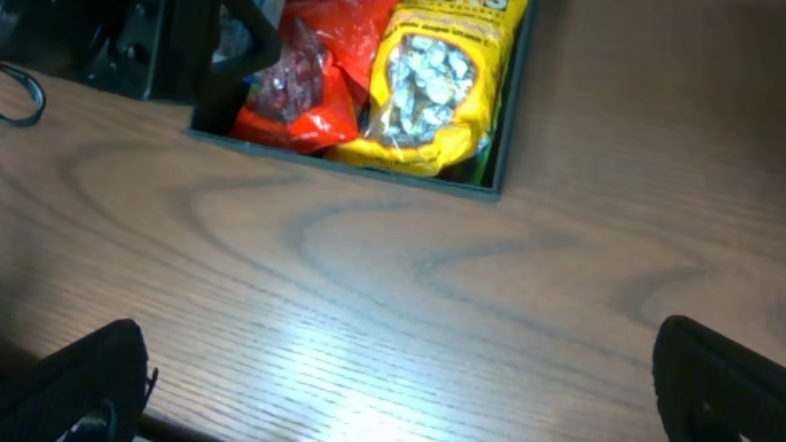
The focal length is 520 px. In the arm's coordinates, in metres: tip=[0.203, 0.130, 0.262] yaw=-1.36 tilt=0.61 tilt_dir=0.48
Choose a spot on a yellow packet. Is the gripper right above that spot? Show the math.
Yellow packet: at (449, 36)
Spot straight below the gripper: (465, 279)
Offset right in the image ≈ -0.005 m
Offset up in the image ≈ 0.150 m
Image right, in the arm's axes = (cos(yaw), sin(yaw)) = (cos(-1.36), sin(-1.36)) = (0.209, -0.978)
Image up, in the arm's axes = (-sin(yaw), cos(yaw)) = (0.978, 0.209)
Move = offset right · image right + offset up · image up = -0.005 · (0.209, -0.978) + 0.150 · (0.978, 0.209) = (0.146, 0.036) m
Target = tip + move = (0.203, 0.130) + (0.146, 0.036) = (0.349, 0.166) m
Length of the move = √(0.146² + 0.036²) = 0.150 m
Lined up (within 0.02 m)? 0.150 ≥ 0.02, so no
